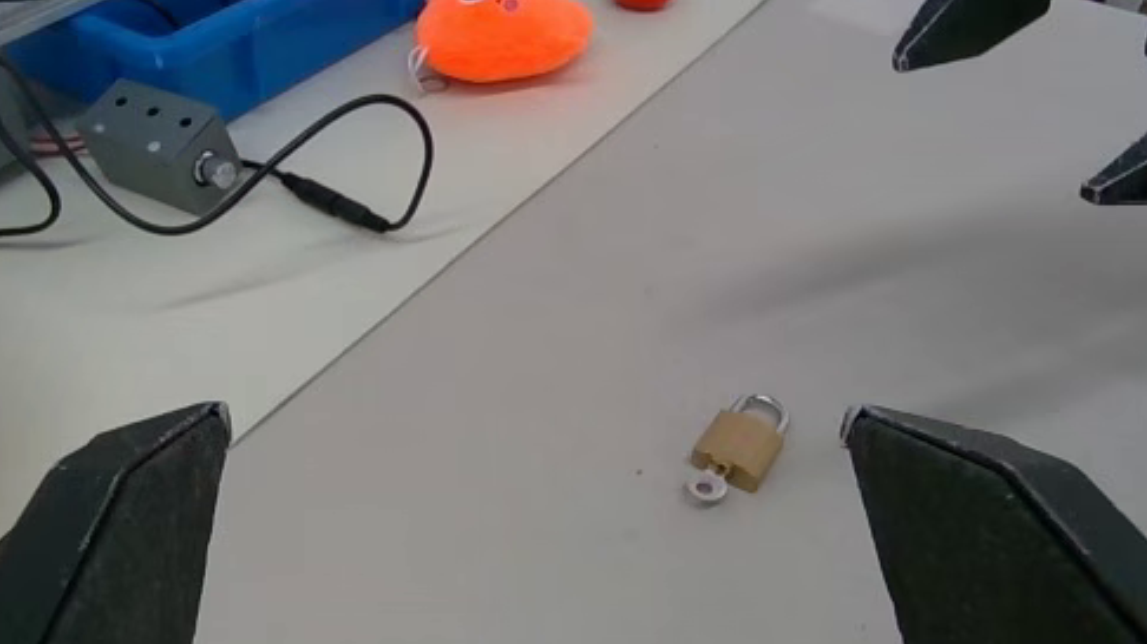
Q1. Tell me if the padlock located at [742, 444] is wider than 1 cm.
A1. yes

